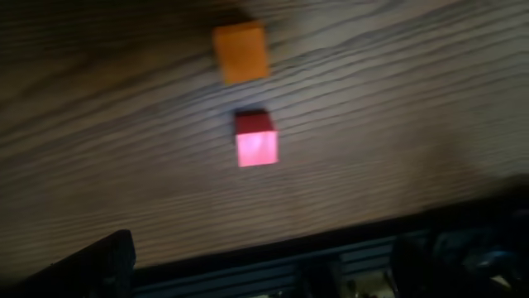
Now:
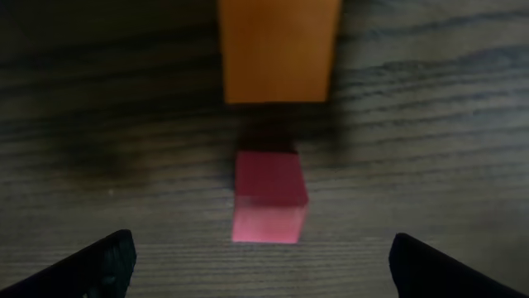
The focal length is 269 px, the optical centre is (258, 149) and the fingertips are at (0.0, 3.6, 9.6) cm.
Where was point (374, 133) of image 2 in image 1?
[309, 93]
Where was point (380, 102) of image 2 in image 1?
[306, 74]
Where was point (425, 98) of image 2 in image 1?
[332, 68]
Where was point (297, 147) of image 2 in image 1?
[268, 109]
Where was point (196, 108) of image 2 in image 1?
[208, 95]
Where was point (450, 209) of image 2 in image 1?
[376, 135]
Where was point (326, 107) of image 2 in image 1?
[276, 82]
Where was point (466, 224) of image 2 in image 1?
[391, 145]
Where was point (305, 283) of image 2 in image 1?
[299, 211]
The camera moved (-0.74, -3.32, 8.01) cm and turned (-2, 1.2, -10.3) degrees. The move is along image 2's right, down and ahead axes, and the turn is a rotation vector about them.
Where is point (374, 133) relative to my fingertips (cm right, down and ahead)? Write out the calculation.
In image 1: (309, 93)
Lens distortion: small
With the camera's turn undone = (309, 93) rotated by (2, -1.2, 10.3) degrees = (314, 93)
Disparity in x = 314 - 374 = -60 px
Pixels from centre = 314 - 258 = 56 px
Depth = (focal length · move right - pixels from centre · move ahead) / disparity = (269 · (-0.74) - 56 · 8.01) / (-60) = (-199.06 - 448.56) / (-60) = -647.62 / (-60) = 10.8 cm
Right of the camera = (x - centre x) · depth / focal length = (374 - 258) · 10.8 / 269 = 4.7 cm
Down from the camera = (y - centre y) · depth / focal length = (133 - 149) · 10.8 / 269 = -0.6 cm
Offset = (right, down, depth) - fingertips = (4.7, -0.6, 10.8) - (0.0, 3.6, 9.6) = (4.7, -4.2, 1.2) cm
Between the fingers? no
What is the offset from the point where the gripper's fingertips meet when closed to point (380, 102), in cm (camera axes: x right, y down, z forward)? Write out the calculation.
In image 1: (306, 74)
Lens distortion: small
With the camera's turn undone = (306, 74) rotated by (2, -1.2, 10.3) degrees = (314, 74)
Disparity in x = 314 - 380 = -66 px
Pixels from centre = 314 - 258 = 56 px
Depth = (focal length · move right - pixels from centre · move ahead) / disparity = (269 · (-0.74) - 56 · 8.01) / (-66) = (-199.06 - 448.56) / (-66) = -647.62 / (-66) = 9.8 cm
Right of the camera = (x - centre x) · depth / focal length = (380 - 258) · 9.8 / 269 = 4.4 cm
Down from the camera = (y - centre y) · depth / focal length = (102 - 149) · 9.8 / 269 = -1.7 cm
Offset = (right, down, depth) - fingertips = (4.4, -1.7, 9.8) - (0.0, 3.6, 9.6) = (4.4, -5.3, 0.2) cm
Between the fingers? no
